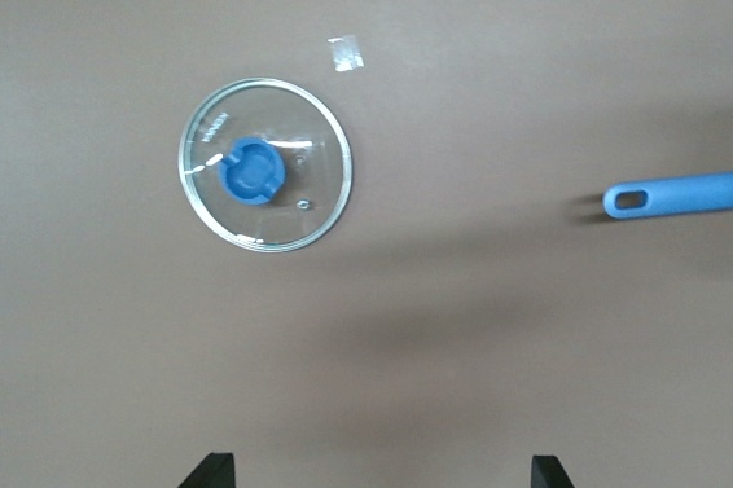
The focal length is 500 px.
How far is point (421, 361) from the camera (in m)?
0.559
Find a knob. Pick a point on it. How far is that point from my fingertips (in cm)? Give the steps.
Where the fingertips would meet: at (385, 464), depth ≈ 16.4 cm
Knob: at (251, 172), depth ≈ 46.1 cm
Forward = object depth - fingertip depth = 46.1 - 16.4 = 29.7 cm
Right of the fingertips ≈ -14.2 cm
Down from the fingertips ≈ -15.6 cm
Total distance = √(forward² + right² + down²) = √(29.7² + (-14.2)² + (-15.6)²) = 36.4 cm
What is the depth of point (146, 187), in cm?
51.6
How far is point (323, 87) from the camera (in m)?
0.488
